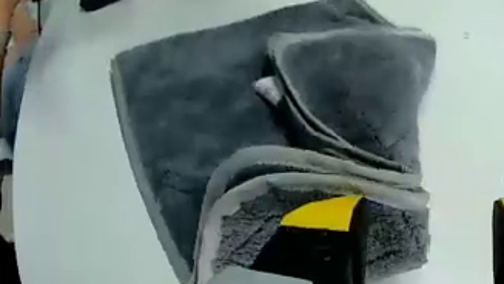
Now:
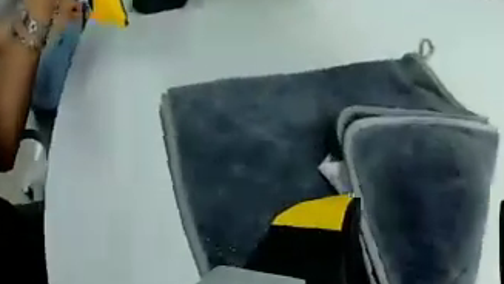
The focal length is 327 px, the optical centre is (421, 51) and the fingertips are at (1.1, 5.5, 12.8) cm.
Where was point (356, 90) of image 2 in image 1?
[290, 25]
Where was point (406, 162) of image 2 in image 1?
[336, 66]
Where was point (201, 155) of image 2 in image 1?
[143, 98]
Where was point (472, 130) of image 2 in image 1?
[405, 36]
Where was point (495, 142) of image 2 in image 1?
[432, 47]
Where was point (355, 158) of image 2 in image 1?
[286, 67]
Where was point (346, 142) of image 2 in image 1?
[276, 57]
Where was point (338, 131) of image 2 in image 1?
[269, 51]
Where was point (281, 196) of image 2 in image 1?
[220, 120]
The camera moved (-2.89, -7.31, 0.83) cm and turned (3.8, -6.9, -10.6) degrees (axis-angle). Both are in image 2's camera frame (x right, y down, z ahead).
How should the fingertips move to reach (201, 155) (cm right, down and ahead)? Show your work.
Match in image 1: (143, 98)
Lens distortion: too large to triangulate
Depth ≈ 21.5 cm
Right of the camera ≈ -18.2 cm
Down from the camera ≈ 8.5 cm
Offset = (right, down, depth) − fingertips = (-18.2, 8.5, 21.5) − (1.1, 5.5, 12.8) = (-19.3, 3.0, 8.7) cm
Between the fingers? no
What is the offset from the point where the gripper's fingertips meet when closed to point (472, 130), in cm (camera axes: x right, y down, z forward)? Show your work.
Match in image 1: (405, 36)
Lens distortion: small
Corrected for the turn = (405, 36) rotated by (-3.8, 6.9, 10.6) degrees = (445, 59)
Disparity in y = 59 − 130 = -71 px
Pixels from centre = 59 − 51 = 8 px
Depth = (focal length × move down − pixels from centre × move ahead) ÷ disparity = (327 × (-7.31) − 8 × 0.83) ÷ (-71) = (-2390.37 − 6.64) ÷ (-71) = -2397.01 ÷ (-71) = 33.8 cm
Right of the camera ≈ 5.4 cm
Down from the camera ≈ 8.4 cm
Offset = (right, down, depth) − fingertips = (5.4, 8.4, 33.8) − (1.1, 5.5, 12.8) = (4.3, 2.9, 21.0) cm
Between the fingers? no
